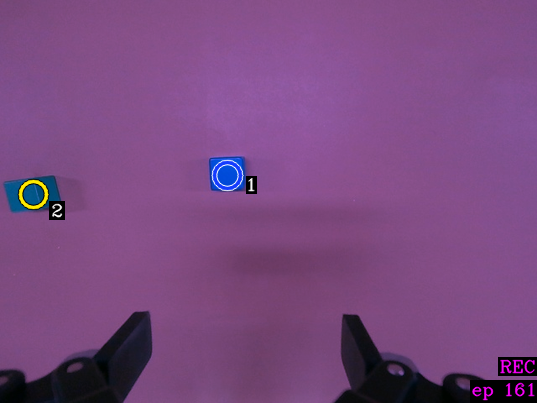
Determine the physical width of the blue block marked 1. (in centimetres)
5.7 cm

